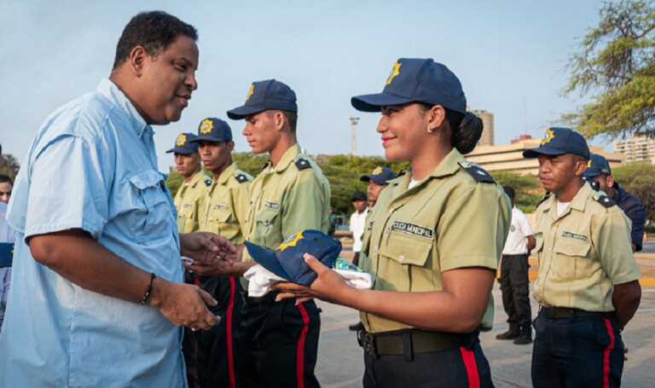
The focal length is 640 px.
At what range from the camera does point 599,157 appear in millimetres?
6574

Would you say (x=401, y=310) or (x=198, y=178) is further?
(x=198, y=178)

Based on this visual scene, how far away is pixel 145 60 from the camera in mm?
2271

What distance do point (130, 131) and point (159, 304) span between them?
24.3 inches

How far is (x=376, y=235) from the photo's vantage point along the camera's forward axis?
2533mm

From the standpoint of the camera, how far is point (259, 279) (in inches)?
88.5

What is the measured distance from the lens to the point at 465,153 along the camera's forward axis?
2586mm

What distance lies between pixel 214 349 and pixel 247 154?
42.0 meters

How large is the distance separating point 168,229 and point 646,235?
4560cm

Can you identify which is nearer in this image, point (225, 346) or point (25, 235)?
point (25, 235)

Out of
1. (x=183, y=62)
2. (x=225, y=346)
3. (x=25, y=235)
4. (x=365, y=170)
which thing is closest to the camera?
(x=25, y=235)

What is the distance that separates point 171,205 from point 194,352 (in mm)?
3123

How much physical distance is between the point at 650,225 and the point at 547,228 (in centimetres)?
5509

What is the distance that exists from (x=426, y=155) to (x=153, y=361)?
1.24m

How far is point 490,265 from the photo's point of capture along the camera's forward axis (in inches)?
84.8

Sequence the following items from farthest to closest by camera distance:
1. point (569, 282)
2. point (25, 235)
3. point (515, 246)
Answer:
1. point (515, 246)
2. point (569, 282)
3. point (25, 235)

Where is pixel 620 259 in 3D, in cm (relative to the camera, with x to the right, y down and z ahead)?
(165, 37, 361)

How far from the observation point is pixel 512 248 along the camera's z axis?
8.00 metres

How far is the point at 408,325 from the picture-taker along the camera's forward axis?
2.22 m

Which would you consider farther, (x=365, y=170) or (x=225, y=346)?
(x=365, y=170)

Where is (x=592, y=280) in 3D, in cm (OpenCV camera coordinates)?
(152, 50, 369)

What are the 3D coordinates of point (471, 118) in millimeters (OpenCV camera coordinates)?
(566, -299, 2523)

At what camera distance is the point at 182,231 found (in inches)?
248
